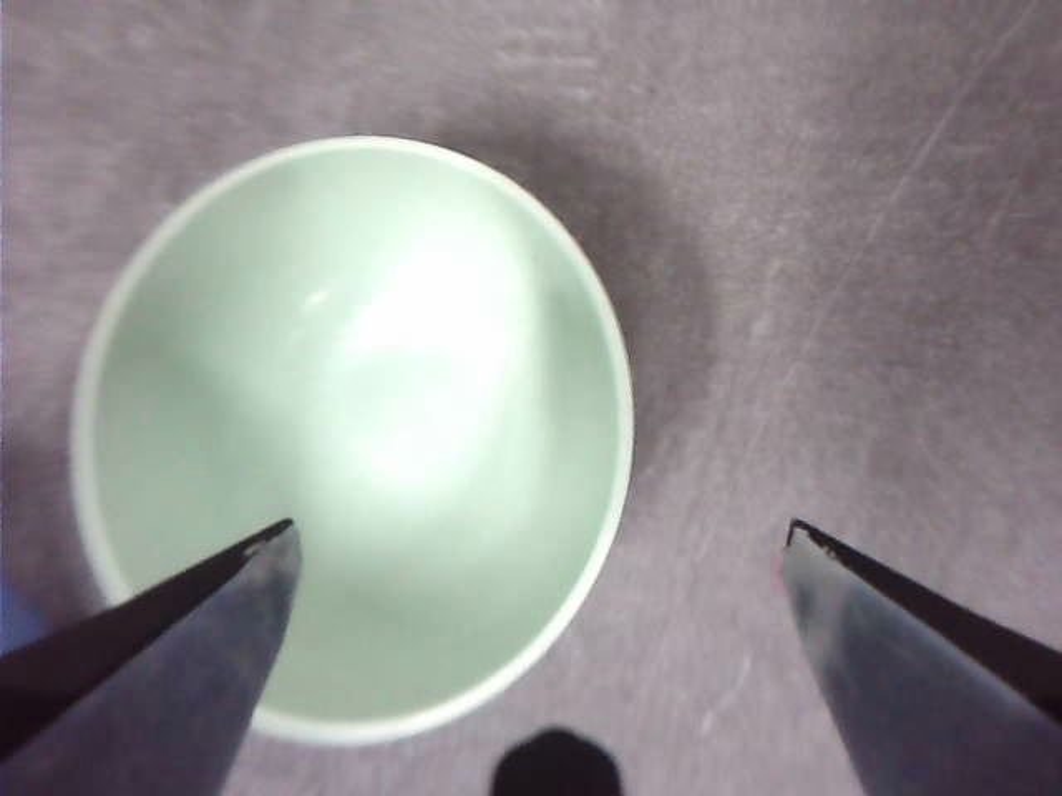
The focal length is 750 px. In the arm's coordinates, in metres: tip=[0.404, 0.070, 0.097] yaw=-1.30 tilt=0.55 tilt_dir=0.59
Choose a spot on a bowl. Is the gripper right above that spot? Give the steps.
Bowl: pixel (362, 344)
Where the gripper would land: (595, 527)
Gap right in the image ≈ -0.069 m
Gap up in the image ≈ 0.053 m
Image right, in the arm's axes = (cos(yaw), sin(yaw)) = (cos(-1.30), sin(-1.30)) = (0.267, -0.964)
Image up, in the arm's axes = (-sin(yaw), cos(yaw)) = (0.964, 0.267)
Move = gap right × image right + gap up × image up = -0.069 × (0.267, -0.964) + 0.053 × (0.964, 0.267) = (0.033, 0.081) m
New position = tip + move = (0.404, 0.070) + (0.033, 0.081) = (0.437, 0.151) m
Length of the move = √(0.033² + 0.081²) = 0.087 m
Lined up (within 0.02 m)? 0.087 ≥ 0.02, so no
